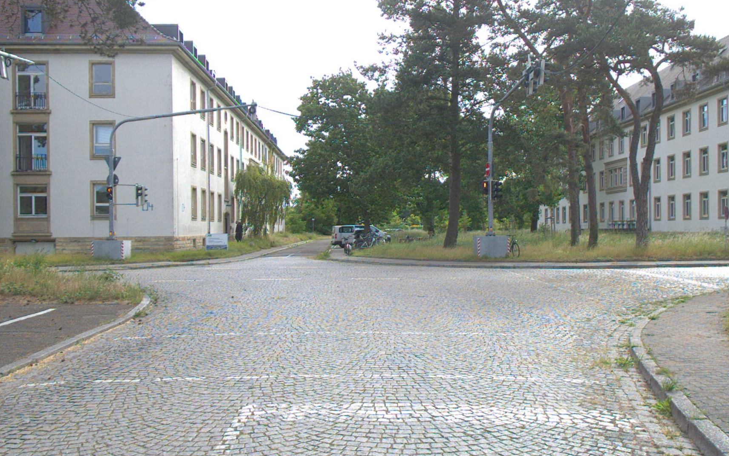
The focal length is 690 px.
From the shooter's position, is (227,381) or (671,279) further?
(671,279)

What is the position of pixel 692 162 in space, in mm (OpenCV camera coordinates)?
(28248, -5398, 58652)

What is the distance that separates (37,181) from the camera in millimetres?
41771

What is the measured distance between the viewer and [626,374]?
7.42m

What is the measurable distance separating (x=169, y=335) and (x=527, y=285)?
1093cm

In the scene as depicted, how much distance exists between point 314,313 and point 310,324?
1.53m

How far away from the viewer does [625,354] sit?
851 centimetres

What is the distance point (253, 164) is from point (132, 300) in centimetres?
6150

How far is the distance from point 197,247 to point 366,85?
17358 mm

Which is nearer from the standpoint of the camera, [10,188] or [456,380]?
[456,380]

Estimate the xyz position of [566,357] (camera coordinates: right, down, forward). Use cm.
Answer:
(247, 150, 833)

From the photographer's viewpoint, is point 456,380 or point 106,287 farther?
point 106,287

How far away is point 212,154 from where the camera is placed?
53672 mm

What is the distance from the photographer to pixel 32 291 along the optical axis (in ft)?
47.2

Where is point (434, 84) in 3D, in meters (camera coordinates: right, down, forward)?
(3.83, -7.43, 37.39)

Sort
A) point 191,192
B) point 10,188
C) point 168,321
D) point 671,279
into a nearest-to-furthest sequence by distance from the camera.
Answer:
1. point 168,321
2. point 671,279
3. point 10,188
4. point 191,192

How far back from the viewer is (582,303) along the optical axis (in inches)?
547

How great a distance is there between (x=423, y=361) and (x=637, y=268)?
68.5 feet

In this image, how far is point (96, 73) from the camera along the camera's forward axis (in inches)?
1658

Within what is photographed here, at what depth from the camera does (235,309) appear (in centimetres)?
1333

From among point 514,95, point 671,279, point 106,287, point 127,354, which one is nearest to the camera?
point 127,354

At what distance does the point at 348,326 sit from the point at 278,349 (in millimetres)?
2065

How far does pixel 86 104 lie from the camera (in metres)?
41.8
